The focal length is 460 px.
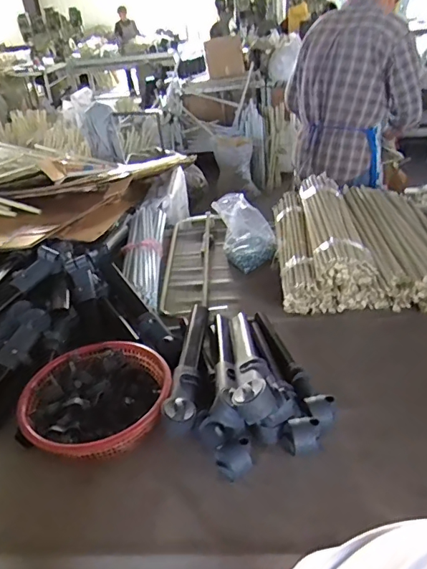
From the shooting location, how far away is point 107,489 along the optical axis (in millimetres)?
854

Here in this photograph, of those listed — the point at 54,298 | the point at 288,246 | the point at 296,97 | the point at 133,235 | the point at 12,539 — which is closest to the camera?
the point at 12,539

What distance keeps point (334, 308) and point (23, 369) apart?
82.1 centimetres

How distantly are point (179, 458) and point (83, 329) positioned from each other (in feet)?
1.587

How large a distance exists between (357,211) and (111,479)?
116.8 centimetres

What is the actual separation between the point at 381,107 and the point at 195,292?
3.853 ft

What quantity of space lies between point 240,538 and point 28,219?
139.4 centimetres

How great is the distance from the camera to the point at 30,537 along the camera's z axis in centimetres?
78.8

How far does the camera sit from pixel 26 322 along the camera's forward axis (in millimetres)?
1113

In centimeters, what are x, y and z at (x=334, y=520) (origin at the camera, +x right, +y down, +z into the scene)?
(20.0, 39.2, 75.6)

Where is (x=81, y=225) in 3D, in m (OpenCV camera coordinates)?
(-0.509, -0.228, 1.753)

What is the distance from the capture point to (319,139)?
6.437 feet

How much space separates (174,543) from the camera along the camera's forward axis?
0.760m

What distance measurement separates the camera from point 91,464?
0.900 meters

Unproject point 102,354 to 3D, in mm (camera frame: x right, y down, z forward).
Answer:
(-254, 160, 1043)

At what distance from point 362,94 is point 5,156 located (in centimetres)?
185.2

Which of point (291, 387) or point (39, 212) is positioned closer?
point (291, 387)

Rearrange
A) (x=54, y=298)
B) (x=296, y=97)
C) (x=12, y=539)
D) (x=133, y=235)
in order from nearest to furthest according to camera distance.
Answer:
(x=12, y=539) < (x=54, y=298) < (x=133, y=235) < (x=296, y=97)

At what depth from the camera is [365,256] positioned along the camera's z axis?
4.092ft

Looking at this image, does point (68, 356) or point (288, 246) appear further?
point (288, 246)

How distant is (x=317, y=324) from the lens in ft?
4.053

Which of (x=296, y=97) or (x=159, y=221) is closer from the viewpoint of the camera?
(x=159, y=221)

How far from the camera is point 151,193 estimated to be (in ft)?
7.288
